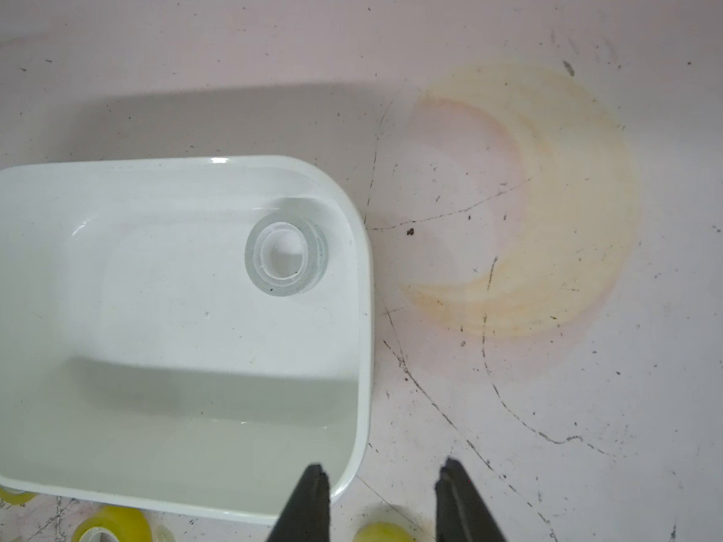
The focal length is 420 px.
How much should the claw move across and up or down to aim at the yellow tape roll at (110, 540)?
[1] right: 18.9cm, then up: 21.2cm [2] left: 18.9cm, then down: 21.2cm [3] right: 18.9cm, then down: 21.2cm [4] left: 18.9cm, then up: 21.2cm
Answer:
[2] left: 18.9cm, then down: 21.2cm
How far ahead along the tool axis is the painted moon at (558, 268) from the TCP?
[1] 23.3cm [2] 14.5cm
Answer:
[2] 14.5cm
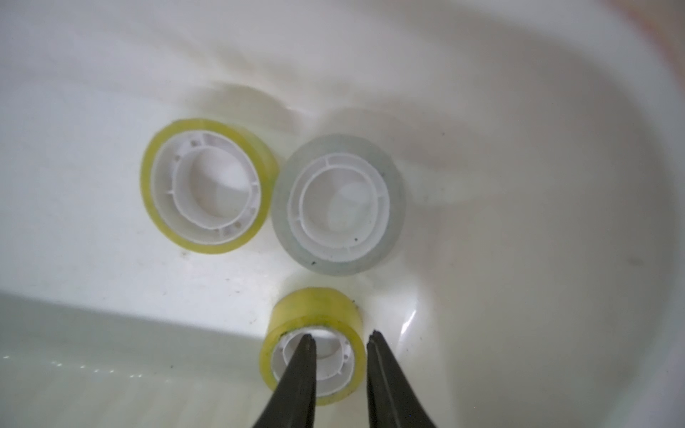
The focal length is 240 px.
How much should the claw move across and up or down to aim at the yellow tape roll at (208, 232)?
[1] left: 4.7cm, then down: 4.3cm [2] right: 4.7cm, then up: 4.3cm [3] left: 4.7cm, then up: 4.3cm [4] right: 4.7cm, then down: 4.3cm
Answer:
[3] left: 4.7cm, then up: 4.3cm
How far ahead along the tool axis is the yellow tape roll at (208, 232) from the TCP, in centimeters?
Answer:
0.9cm
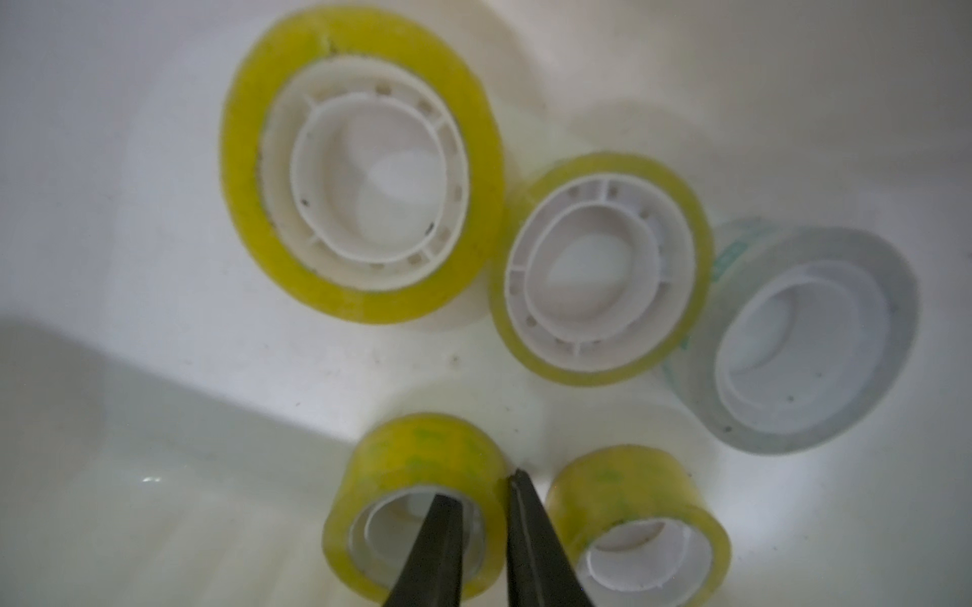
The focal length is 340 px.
How much should the claw move across and up or down to aim at the yellow tape roll at (423, 456)?
[1] left: 1.4cm, then up: 2.1cm [2] left: 1.4cm, then down: 2.1cm
Answer:
[1] left: 1.4cm, then up: 2.1cm
